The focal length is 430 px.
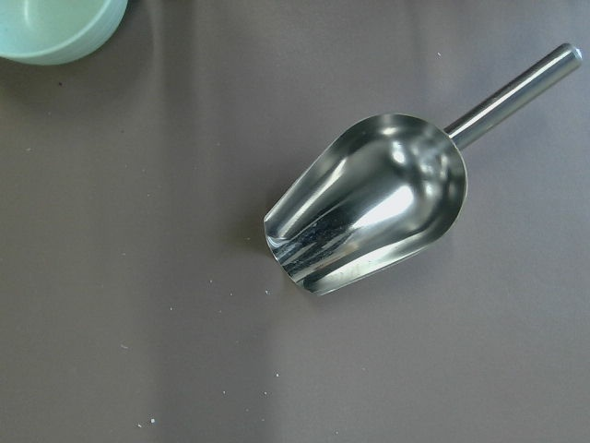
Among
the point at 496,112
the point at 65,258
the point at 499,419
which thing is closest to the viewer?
the point at 496,112

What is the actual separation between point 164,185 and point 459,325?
0.249m

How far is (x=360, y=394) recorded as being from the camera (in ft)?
1.048

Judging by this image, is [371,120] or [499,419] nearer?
[371,120]

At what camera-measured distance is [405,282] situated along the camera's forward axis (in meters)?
0.322

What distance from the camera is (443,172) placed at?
28.9 cm

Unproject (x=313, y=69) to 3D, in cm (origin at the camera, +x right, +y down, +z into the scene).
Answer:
(1.4, -11.7, 33.2)

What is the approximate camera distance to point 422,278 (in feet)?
1.053

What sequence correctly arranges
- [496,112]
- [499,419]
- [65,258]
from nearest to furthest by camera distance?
[496,112] → [499,419] → [65,258]

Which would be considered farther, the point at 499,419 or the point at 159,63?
the point at 159,63

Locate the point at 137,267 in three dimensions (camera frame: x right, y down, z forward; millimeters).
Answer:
(-123, 37, 332)

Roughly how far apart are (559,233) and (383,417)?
7.46 inches

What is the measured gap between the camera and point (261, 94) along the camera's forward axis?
0.333 metres

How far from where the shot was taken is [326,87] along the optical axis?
1.086 feet

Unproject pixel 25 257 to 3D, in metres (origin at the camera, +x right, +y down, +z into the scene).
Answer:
(-0.215, 0.030, 0.337)

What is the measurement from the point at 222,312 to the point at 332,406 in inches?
4.28

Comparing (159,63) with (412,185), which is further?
(159,63)

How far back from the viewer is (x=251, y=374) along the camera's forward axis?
32.4 centimetres

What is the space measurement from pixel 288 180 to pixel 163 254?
11.3 centimetres

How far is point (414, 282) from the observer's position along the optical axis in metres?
0.321

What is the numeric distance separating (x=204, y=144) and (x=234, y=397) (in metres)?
0.196

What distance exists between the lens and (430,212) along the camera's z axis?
0.293 metres

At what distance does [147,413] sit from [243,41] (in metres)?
0.299
